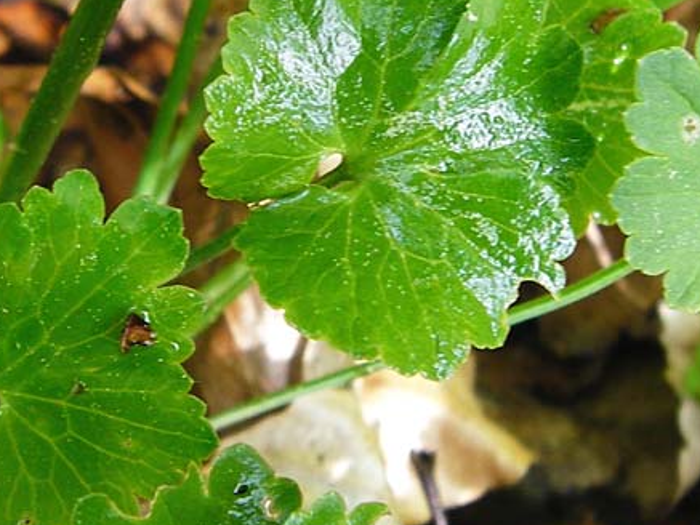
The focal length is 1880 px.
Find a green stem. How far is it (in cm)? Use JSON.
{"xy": [369, 368], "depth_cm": 19.2}
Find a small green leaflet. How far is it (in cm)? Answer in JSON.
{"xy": [398, 146], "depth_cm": 17.1}
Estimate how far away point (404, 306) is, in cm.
16.8
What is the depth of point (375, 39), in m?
0.17
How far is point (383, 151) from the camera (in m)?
0.17
